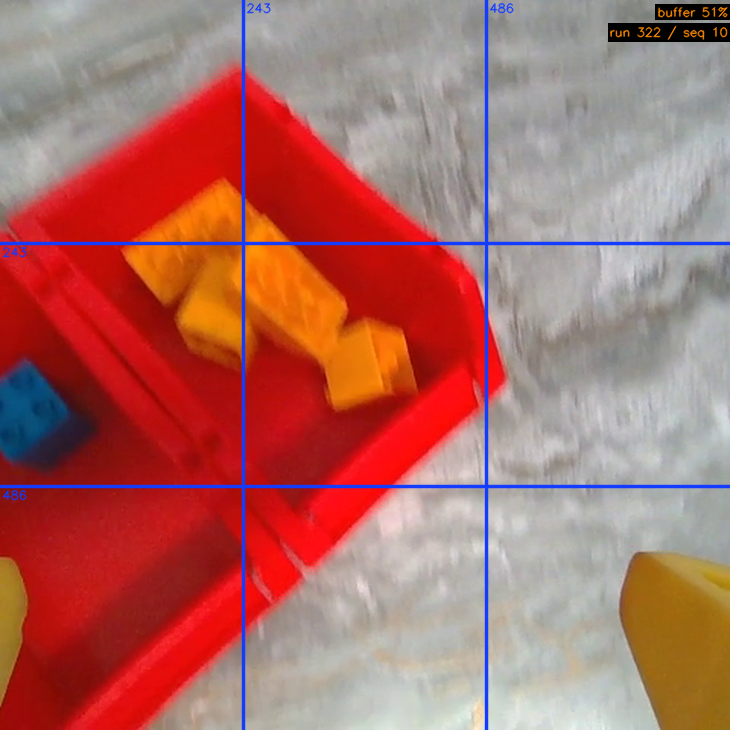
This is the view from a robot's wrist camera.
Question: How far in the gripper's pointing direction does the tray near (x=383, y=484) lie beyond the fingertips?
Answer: ~0.132 meters

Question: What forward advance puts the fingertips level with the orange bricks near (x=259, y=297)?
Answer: ~0.169 meters

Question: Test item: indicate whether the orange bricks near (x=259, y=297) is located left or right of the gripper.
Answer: Left

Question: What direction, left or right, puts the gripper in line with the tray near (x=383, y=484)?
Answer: Right

